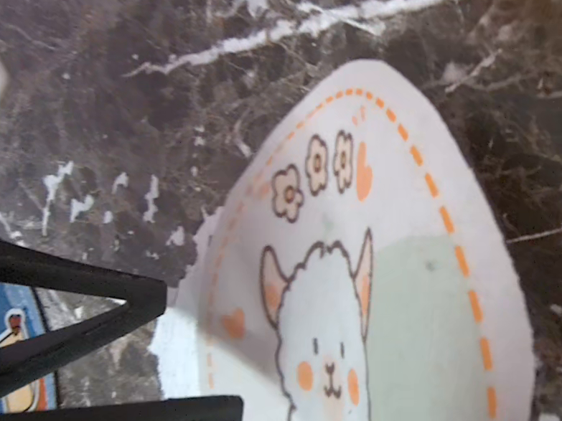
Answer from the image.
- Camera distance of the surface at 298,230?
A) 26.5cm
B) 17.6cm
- B) 17.6cm
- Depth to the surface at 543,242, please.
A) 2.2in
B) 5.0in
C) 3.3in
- B) 5.0in
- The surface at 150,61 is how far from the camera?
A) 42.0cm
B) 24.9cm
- B) 24.9cm
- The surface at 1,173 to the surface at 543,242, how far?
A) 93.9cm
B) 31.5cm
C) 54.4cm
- B) 31.5cm
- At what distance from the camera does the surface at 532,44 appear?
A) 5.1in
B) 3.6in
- A) 5.1in
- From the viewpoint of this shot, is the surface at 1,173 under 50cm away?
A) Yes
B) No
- A) Yes
